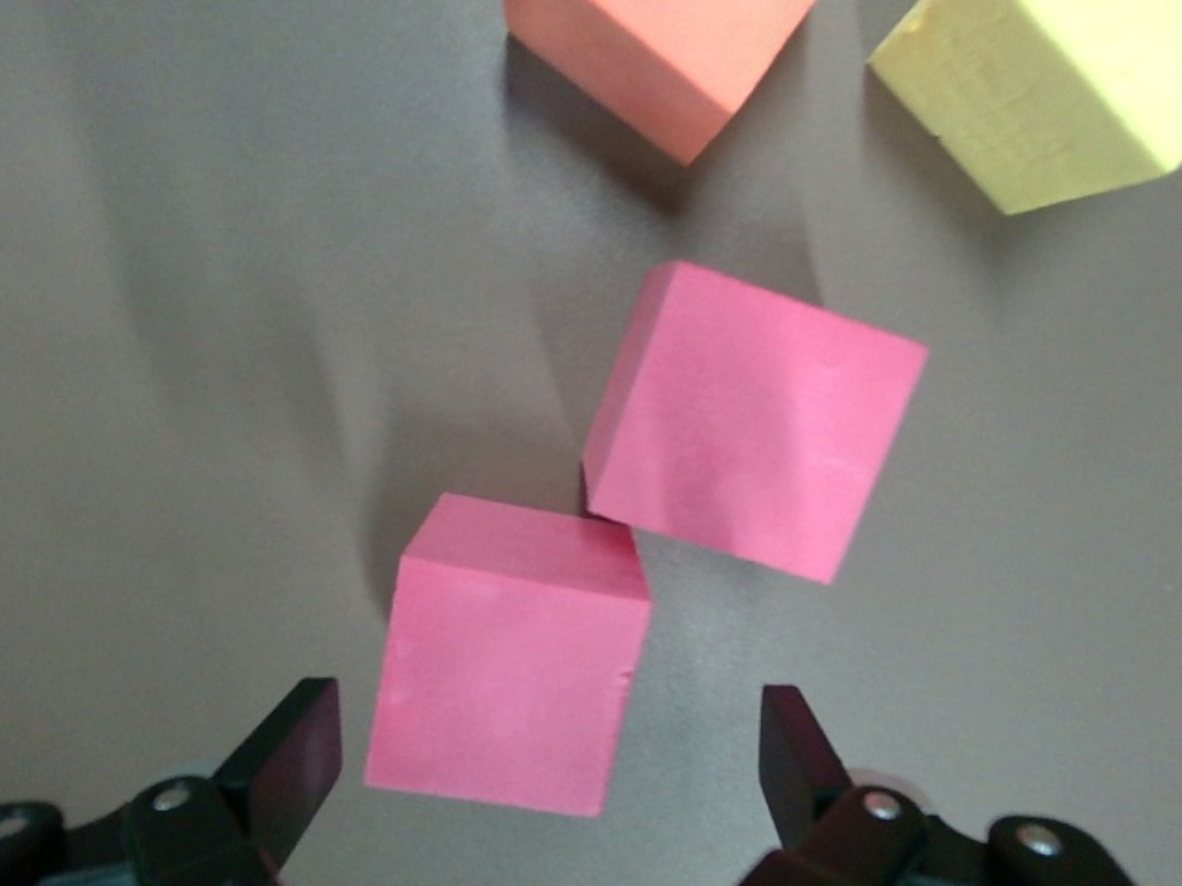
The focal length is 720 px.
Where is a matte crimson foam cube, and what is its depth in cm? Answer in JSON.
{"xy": [519, 619], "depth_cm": 16.7}
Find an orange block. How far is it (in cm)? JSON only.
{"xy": [671, 65], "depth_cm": 14.7}
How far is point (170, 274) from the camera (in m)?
0.203
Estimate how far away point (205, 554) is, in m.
0.220
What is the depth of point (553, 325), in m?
0.212
